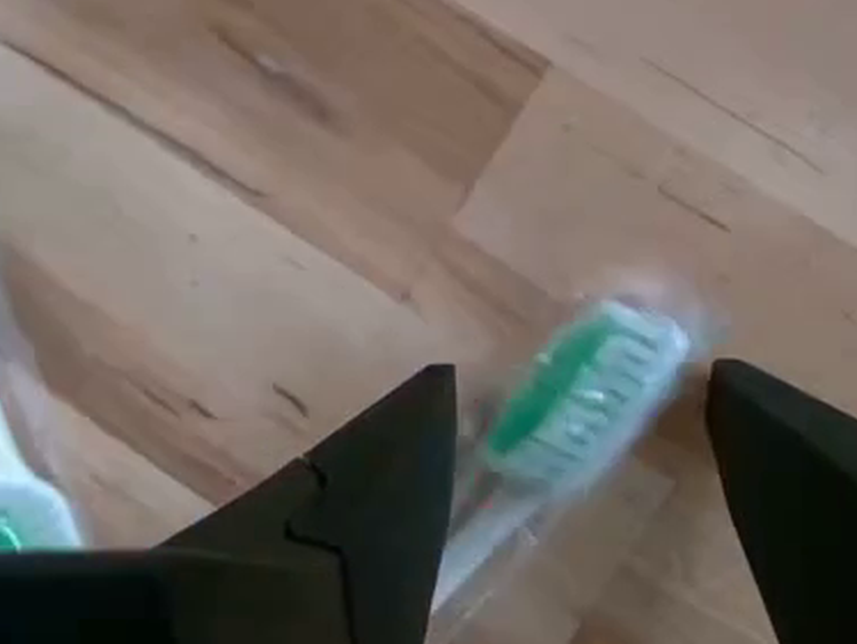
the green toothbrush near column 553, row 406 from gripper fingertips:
0.3 inches
